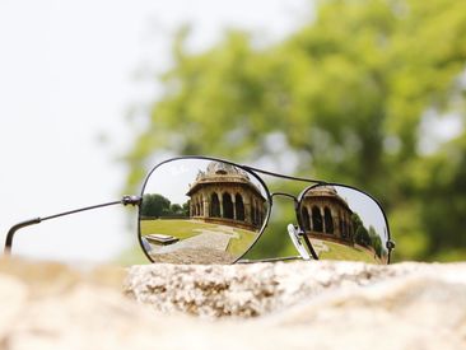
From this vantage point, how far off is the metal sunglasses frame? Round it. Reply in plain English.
The metal sunglasses frame is at a depth of 64 centimetres.
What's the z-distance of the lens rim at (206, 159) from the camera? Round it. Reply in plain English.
The distance from the camera to the lens rim at (206, 159) is 63 centimetres.
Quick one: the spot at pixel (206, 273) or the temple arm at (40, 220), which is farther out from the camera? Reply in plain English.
Of the temple arm at (40, 220) and the spot at pixel (206, 273), the camera is farther from the temple arm at (40, 220).
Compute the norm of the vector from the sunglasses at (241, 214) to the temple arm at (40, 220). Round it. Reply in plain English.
Between the sunglasses at (241, 214) and the temple arm at (40, 220), the distance is 10 centimetres.
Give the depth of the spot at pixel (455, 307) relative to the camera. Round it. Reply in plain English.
Relative to the camera, the spot at pixel (455, 307) sits at a depth of 41 centimetres.
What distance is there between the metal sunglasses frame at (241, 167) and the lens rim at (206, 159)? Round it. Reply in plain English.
The estimated distance from the lens rim at (206, 159) to the metal sunglasses frame at (241, 167) is 2 centimetres.
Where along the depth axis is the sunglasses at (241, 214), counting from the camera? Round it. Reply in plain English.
The estimated depth of the sunglasses at (241, 214) from the camera is 63 centimetres.
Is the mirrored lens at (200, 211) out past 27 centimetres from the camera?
yes
